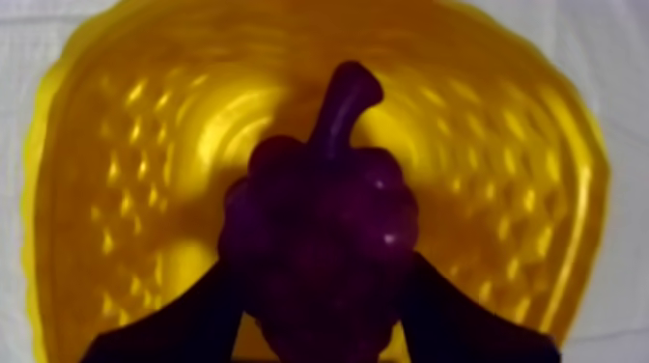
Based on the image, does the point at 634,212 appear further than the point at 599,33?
Yes

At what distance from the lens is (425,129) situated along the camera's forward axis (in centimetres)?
17.9

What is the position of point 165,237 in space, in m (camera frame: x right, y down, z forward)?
(-0.085, 0.027, 0.173)

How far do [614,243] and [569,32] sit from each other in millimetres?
166

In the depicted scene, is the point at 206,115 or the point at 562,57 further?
the point at 562,57

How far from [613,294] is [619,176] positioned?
0.344 feet

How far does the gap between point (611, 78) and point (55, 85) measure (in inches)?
14.20

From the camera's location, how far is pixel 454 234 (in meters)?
0.18

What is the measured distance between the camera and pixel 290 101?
177mm

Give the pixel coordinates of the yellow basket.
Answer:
[126, 174]

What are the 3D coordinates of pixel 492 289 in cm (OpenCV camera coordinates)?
(7.2, 4.9, 15.7)

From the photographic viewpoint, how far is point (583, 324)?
0.24 metres

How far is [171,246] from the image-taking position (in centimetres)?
17.6

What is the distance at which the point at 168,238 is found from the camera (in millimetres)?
174

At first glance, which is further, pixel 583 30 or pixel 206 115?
pixel 583 30

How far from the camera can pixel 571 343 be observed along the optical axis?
24.4 cm

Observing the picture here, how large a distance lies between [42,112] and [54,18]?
0.181ft

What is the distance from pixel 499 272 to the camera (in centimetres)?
15.6
